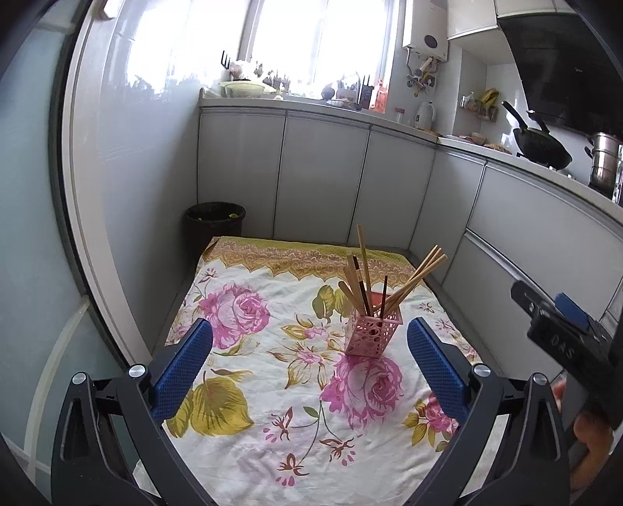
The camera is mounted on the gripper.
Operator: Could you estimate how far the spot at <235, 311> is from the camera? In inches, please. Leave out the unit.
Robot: 17.7
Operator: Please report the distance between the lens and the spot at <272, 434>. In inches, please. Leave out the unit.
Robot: 9.9
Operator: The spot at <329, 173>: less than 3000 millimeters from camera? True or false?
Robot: true
